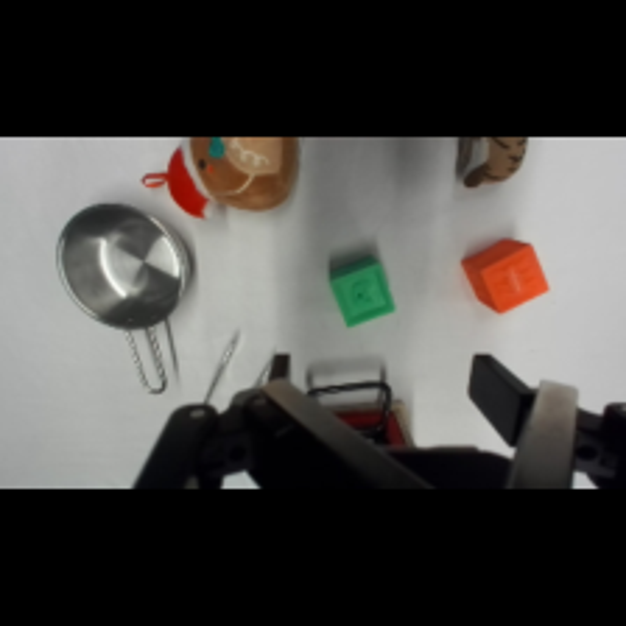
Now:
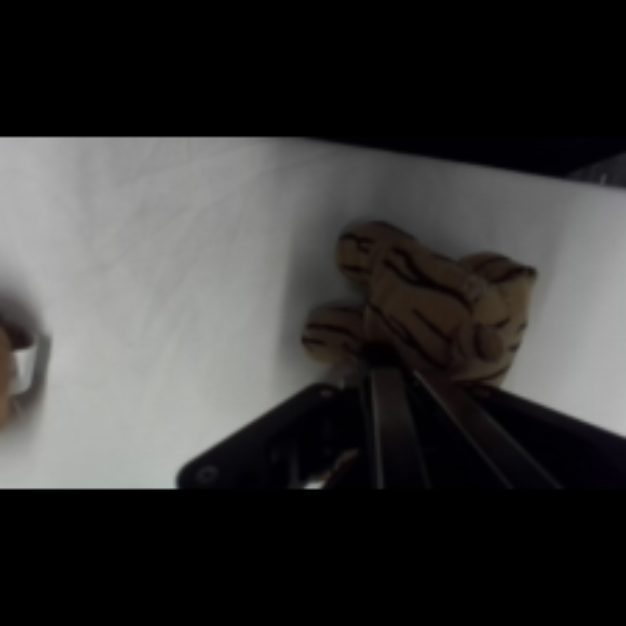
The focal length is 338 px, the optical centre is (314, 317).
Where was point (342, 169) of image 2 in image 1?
out of view
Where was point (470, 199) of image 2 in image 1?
out of view
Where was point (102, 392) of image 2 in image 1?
[328, 161]
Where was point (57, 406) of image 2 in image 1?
[305, 175]
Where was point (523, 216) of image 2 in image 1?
out of view
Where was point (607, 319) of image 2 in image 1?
out of view
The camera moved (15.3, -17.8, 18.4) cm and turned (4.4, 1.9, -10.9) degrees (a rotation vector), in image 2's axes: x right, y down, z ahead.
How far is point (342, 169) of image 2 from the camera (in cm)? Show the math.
In image 1: out of view, so can't triangulate
Depth ≈ 16.3 cm
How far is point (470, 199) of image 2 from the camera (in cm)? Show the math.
In image 1: out of view, so can't triangulate
Depth ≈ 16.3 cm
